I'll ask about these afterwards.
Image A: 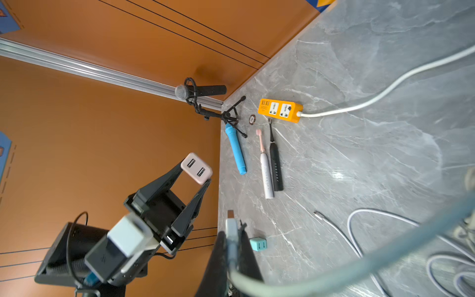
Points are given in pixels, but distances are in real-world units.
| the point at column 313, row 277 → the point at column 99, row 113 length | 0.883 metres |
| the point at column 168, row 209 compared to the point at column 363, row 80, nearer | the point at column 168, row 209 |
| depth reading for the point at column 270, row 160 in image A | 0.510 metres |
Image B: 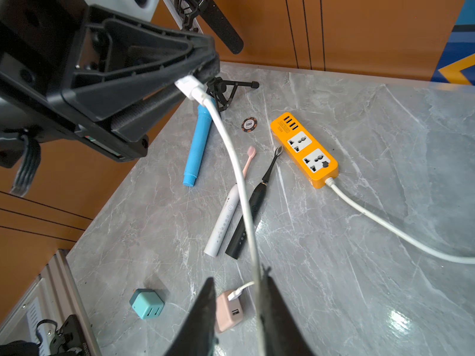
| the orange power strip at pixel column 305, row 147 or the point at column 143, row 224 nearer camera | the orange power strip at pixel column 305, row 147 |
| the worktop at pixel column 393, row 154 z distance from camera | 0.324 metres |
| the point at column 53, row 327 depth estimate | 0.464 metres |
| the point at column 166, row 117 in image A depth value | 0.825 metres |
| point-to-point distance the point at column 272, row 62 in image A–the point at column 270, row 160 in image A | 0.327 metres |
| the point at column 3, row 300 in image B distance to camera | 0.539 metres |
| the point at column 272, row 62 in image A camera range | 0.590 metres |
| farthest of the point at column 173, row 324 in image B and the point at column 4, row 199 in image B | the point at column 4, row 199 in image B |
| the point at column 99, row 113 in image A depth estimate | 0.690 metres |
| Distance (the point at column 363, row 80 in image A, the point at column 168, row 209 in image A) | 0.428 metres |
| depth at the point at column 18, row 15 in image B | 0.095 metres |
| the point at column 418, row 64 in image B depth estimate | 0.361 metres |
